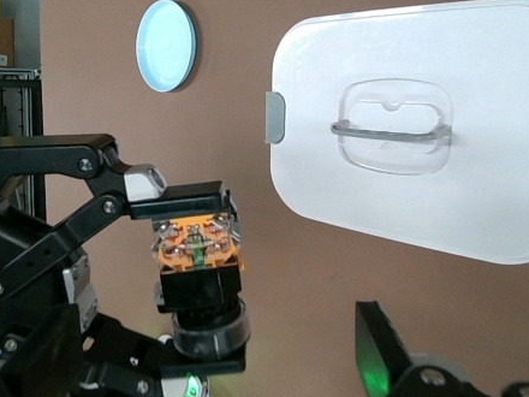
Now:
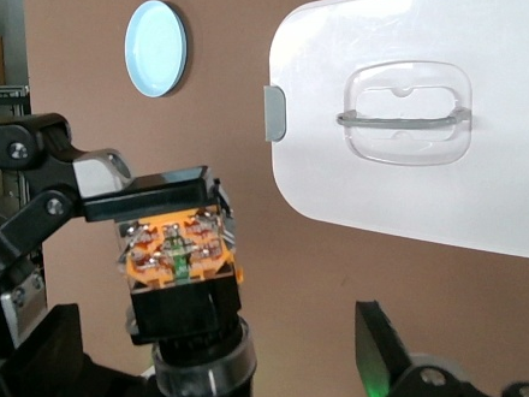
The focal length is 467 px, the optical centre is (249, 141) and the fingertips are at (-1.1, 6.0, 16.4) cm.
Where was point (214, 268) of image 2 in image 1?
[223, 259]
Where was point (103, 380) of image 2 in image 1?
[131, 340]
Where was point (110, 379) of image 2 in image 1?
[136, 340]
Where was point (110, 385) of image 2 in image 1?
[136, 344]
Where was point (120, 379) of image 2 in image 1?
[144, 340]
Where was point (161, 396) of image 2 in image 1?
[177, 352]
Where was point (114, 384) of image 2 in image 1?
[140, 343]
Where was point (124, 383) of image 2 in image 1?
[147, 343]
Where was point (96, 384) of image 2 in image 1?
[126, 342]
